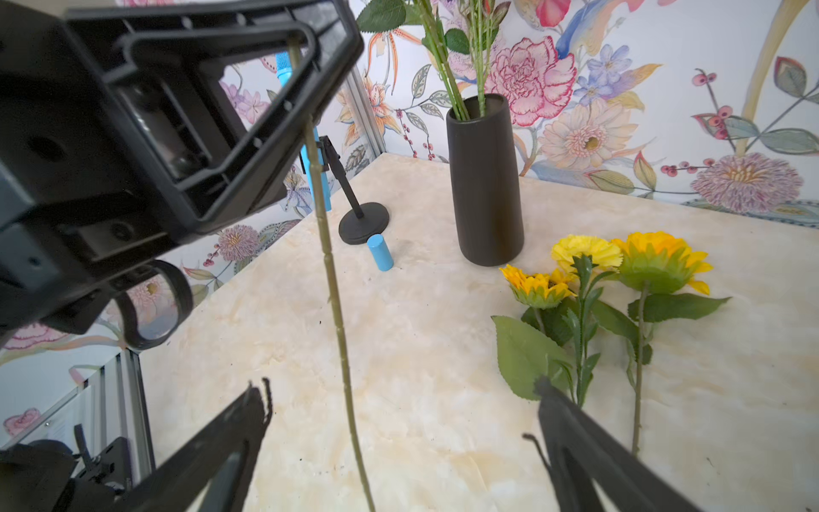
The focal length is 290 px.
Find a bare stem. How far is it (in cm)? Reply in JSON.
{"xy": [294, 45], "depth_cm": 9.5}
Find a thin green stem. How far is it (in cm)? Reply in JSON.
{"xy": [641, 306], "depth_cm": 30.9}
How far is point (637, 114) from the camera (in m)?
0.398
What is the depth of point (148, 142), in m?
0.083
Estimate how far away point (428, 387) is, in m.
0.345
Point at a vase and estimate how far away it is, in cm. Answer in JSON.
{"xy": [482, 144], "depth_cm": 31.8}
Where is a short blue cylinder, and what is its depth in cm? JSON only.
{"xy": [376, 244], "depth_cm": 47.0}
